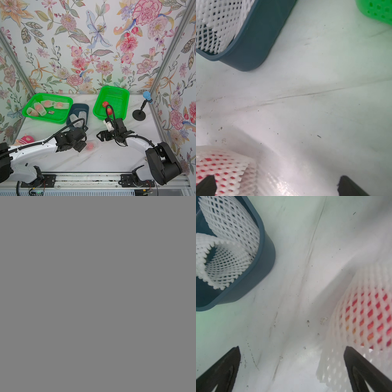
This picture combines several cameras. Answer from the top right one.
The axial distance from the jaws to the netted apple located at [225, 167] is 54 millimeters.
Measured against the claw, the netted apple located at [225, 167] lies left.
